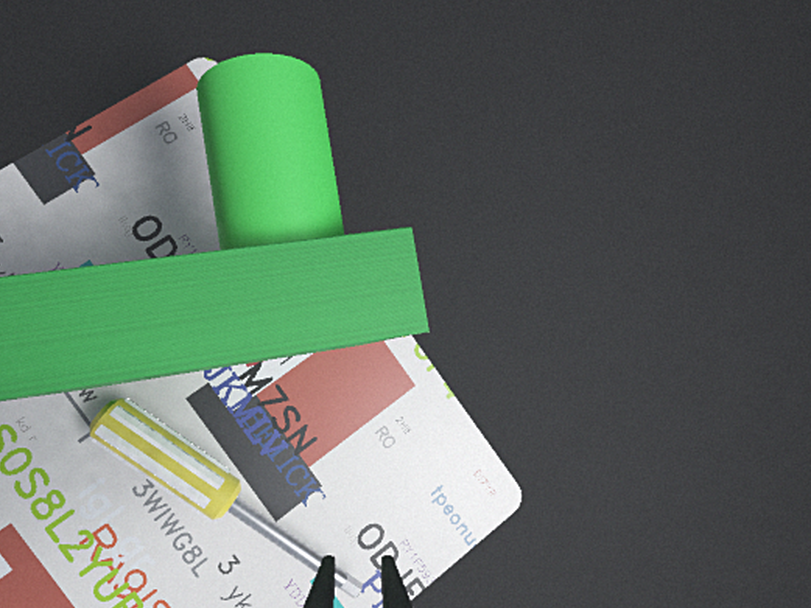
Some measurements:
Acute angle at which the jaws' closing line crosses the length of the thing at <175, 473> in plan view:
36°
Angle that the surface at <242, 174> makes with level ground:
29°
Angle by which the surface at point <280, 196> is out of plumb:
89°
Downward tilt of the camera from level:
74°
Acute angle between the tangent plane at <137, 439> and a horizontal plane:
7°
